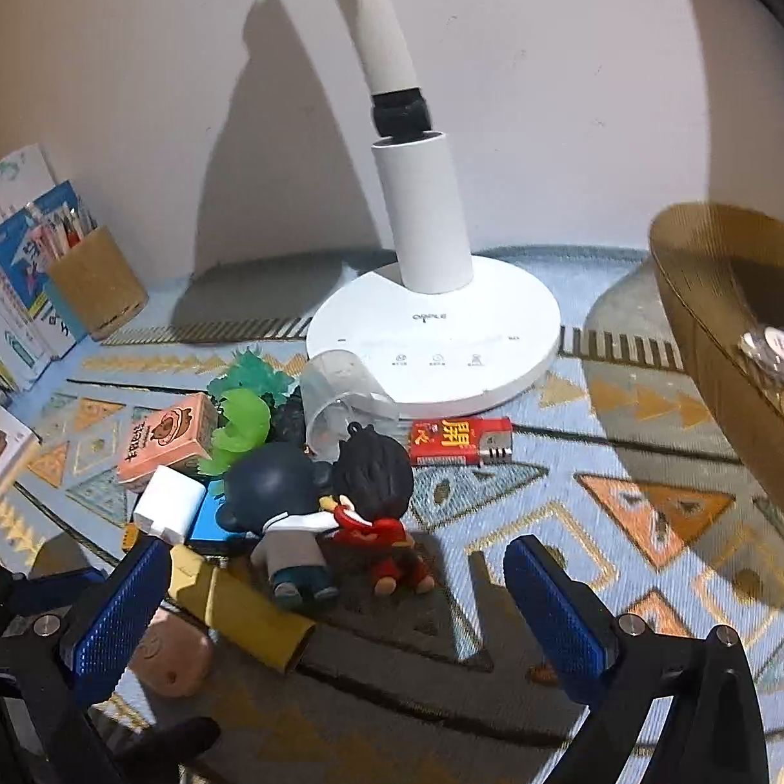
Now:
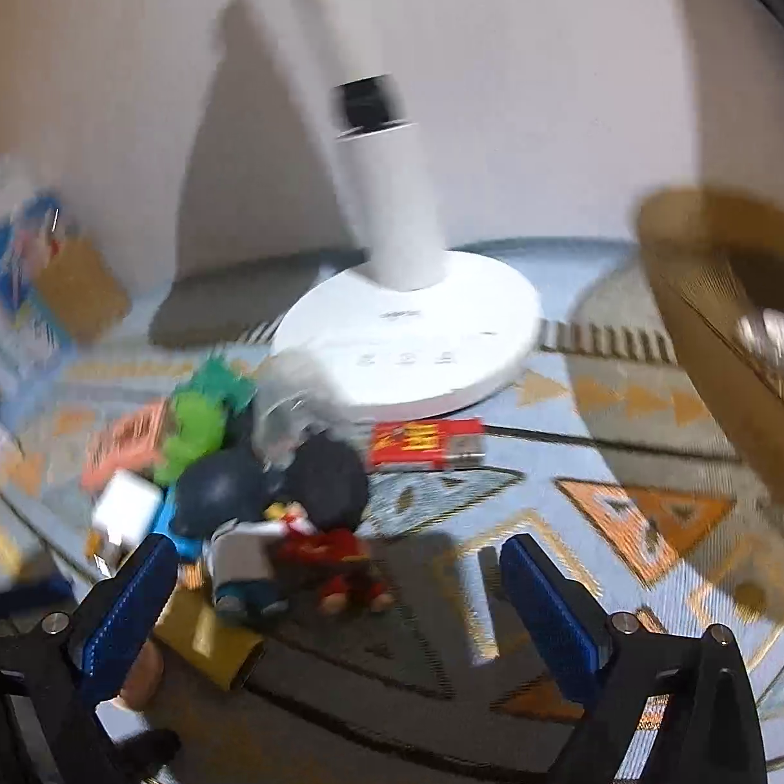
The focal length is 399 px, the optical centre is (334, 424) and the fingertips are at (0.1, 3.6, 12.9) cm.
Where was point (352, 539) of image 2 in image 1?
[398, 527]
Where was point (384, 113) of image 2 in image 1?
[421, 123]
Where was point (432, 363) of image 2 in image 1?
[462, 365]
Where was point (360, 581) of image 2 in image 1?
[405, 565]
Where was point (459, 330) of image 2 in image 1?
[486, 334]
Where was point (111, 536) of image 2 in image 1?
[152, 528]
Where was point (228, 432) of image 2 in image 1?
[271, 427]
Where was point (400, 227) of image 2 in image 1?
[430, 233]
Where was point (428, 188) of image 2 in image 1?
[457, 196]
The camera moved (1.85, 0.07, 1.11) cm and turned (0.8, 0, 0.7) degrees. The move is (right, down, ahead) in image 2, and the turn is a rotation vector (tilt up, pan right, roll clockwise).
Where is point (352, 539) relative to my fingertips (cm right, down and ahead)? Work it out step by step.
Match in image 1: (398, 527)
Lens distortion: small
Without the rotation = (398, 527) rotated by (-0.8, 0, -0.7) degrees = (400, 532)
Shift in x = 400 - 352 = 48 px
Pixels from centre = 400 - 334 = 66 px
Depth = (focal length · move right - pixels from centre · move ahead) / shift = (399 · 1.85 - 66 · 1.11) / 48 = (738.15 - 73.26) / 48 = 664.89 / 48 = 13.9 cm
Right of the camera ≈ 0.6 cm
Down from the camera ≈ 4.2 cm
Offset = (right, down, depth) - fingertips = (0.6, 4.2, 13.9) - (0.1, 3.6, 12.9) = (0.5, 0.6, 1.0) cm
Between the fingers? maybe
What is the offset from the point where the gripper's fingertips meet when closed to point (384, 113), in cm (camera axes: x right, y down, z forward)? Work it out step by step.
Match in image 1: (421, 123)
Lens distortion: too large to triangulate
Depth ≈ 16.3 cm
Right of the camera ≈ 2.6 cm
Down from the camera ≈ -16.5 cm
Offset = (right, down, depth) - fingertips = (2.6, -16.5, 16.3) - (0.1, 3.6, 12.9) = (2.5, -20.1, 3.4) cm
Between the fingers? no
